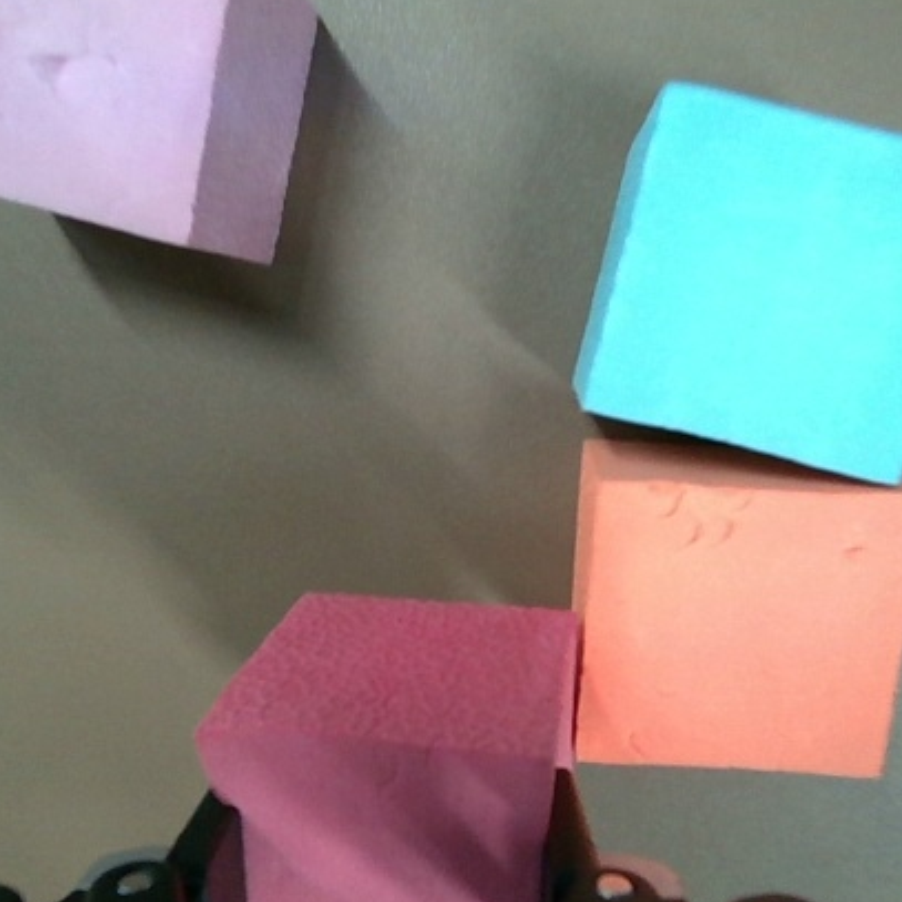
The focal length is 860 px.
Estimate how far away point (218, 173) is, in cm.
16.8
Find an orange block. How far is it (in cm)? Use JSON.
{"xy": [745, 588], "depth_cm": 16.6}
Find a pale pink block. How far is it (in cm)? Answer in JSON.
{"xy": [120, 100], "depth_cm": 15.7}
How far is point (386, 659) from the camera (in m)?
0.157
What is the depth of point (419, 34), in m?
0.204
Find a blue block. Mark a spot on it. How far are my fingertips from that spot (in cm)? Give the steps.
Where the fingertips would meet: at (396, 839), depth ≈ 16.4 cm
Blue block: at (794, 251), depth ≈ 15.2 cm
Forward = object depth - fingertip depth = 15.2 - 16.4 = -1.2 cm
Right of the fingertips ≈ 7.1 cm
Down from the fingertips ≈ -10.9 cm
Distance = sqrt(forward^2 + right^2 + down^2) = sqrt((-1.2)^2 + 7.1^2 + (-10.9)^2) = 13.1 cm
